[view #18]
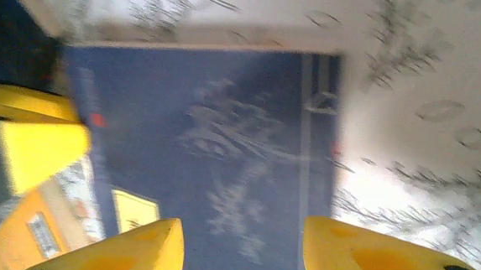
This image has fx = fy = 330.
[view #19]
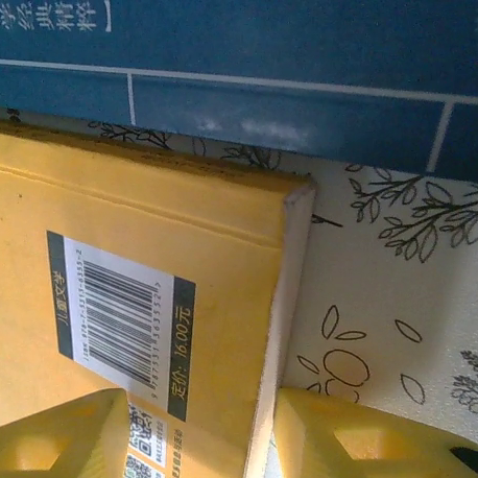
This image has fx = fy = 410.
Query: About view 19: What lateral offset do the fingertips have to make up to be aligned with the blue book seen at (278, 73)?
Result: Right 1.0 cm.
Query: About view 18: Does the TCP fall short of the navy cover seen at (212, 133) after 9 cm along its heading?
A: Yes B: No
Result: B
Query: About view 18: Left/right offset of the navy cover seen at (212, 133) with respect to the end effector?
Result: Left 1.2 cm.
